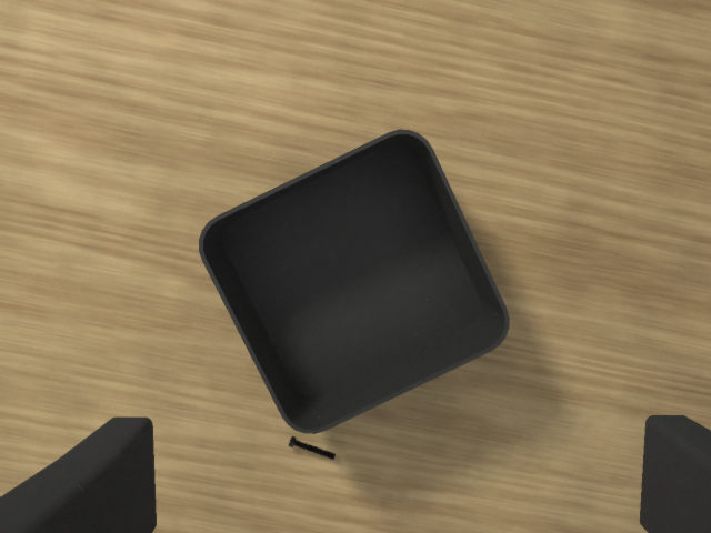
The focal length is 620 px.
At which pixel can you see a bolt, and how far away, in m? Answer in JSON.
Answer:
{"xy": [310, 448], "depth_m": 0.445}

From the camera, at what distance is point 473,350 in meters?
0.386

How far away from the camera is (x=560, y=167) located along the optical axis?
436mm

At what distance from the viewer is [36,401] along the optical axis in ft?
1.449

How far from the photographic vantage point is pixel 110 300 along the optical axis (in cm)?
43.6

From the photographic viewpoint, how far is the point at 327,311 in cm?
43.8

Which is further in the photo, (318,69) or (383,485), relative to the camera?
(383,485)

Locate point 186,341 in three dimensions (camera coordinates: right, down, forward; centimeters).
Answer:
(-12.0, 5.3, 44.0)

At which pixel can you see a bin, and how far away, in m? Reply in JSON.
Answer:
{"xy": [354, 282], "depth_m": 0.437}

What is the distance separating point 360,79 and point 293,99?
4.8 cm

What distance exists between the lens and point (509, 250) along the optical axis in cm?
44.1

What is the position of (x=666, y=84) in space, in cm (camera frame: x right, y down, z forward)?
(21.5, -12.6, 43.3)

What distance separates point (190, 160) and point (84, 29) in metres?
0.110

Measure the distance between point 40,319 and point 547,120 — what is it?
37.9 centimetres

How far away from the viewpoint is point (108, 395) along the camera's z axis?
0.443m

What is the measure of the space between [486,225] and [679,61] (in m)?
0.174

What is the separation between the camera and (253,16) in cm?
42.1
